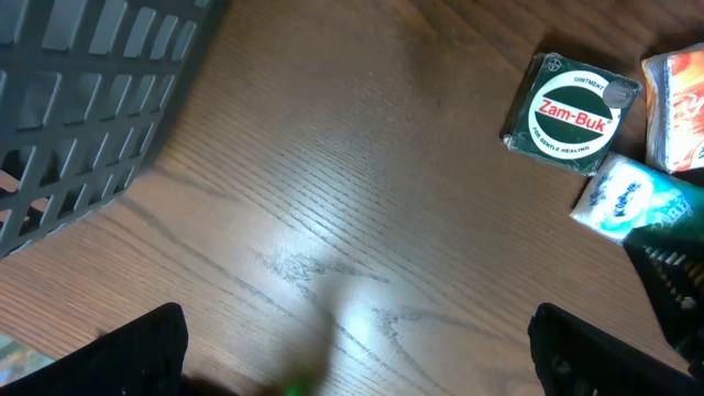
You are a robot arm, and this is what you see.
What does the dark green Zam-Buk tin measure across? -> 6.5 centimetres.
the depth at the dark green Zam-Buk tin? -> 22.6 centimetres.
